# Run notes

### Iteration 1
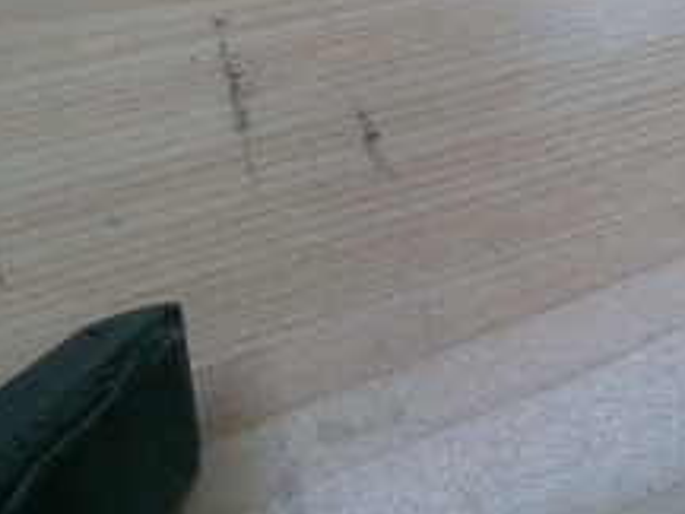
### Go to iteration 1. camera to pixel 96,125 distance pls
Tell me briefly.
That's 13.1 cm.


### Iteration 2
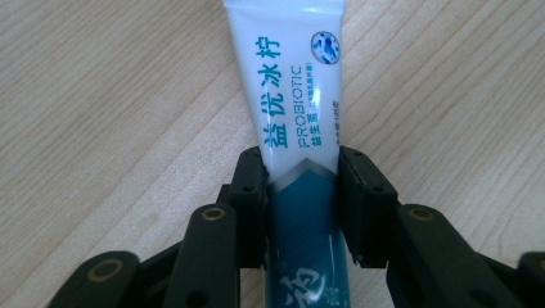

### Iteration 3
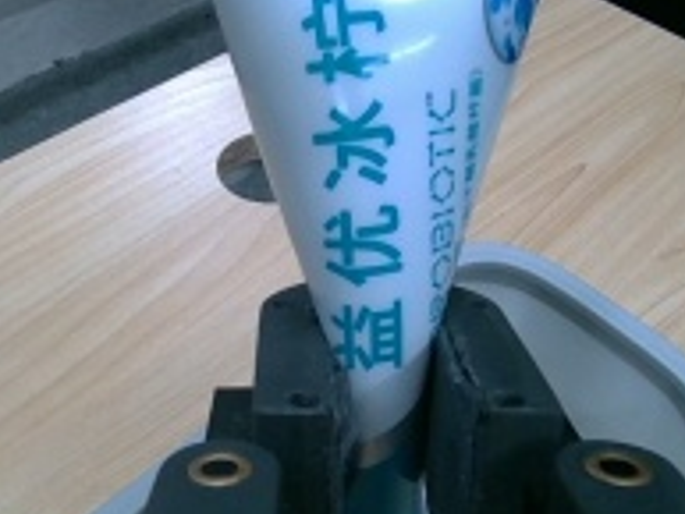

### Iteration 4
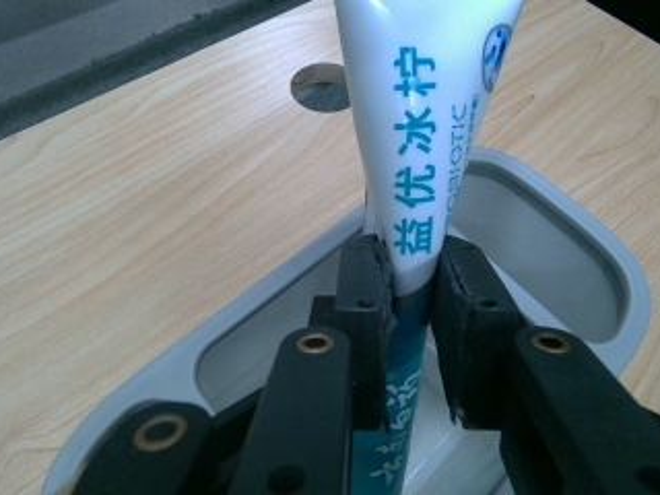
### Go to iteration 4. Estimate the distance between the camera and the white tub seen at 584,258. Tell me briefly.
I'd estimate 13.2 cm.

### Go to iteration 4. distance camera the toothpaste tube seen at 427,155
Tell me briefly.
7.5 cm.

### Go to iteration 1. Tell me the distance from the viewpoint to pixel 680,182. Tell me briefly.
Around 10.7 cm.

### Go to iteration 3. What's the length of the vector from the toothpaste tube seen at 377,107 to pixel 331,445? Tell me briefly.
Estimated: 3.4 cm.

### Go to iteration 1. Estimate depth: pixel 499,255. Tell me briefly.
Depth: 10.6 cm.

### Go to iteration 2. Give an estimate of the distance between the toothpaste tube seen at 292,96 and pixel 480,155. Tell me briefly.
Just about 8.4 cm.

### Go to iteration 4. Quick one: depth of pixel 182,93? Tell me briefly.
Roughly 31.0 cm.

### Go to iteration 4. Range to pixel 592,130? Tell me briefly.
Roughly 30.2 cm.

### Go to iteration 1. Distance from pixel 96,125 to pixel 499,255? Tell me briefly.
They're about 7.6 cm apart.

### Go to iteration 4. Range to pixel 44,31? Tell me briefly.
It's roughly 127.7 cm from the lens.

